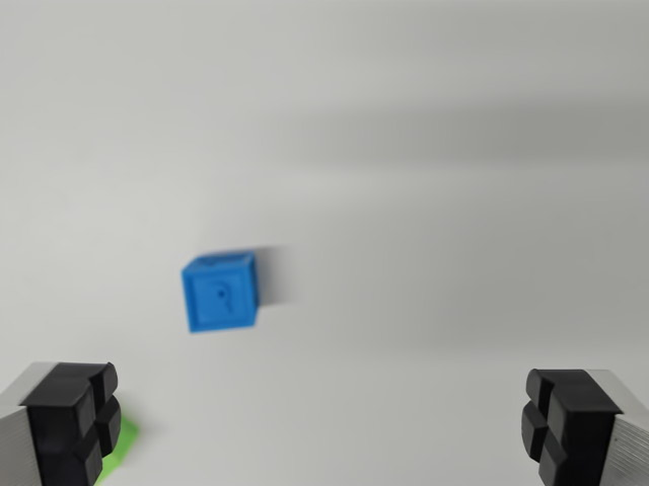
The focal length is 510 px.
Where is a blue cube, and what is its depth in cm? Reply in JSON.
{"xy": [219, 282], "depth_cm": 41.4}
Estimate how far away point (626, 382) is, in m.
0.50
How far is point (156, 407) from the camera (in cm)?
47.8
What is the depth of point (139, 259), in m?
0.45
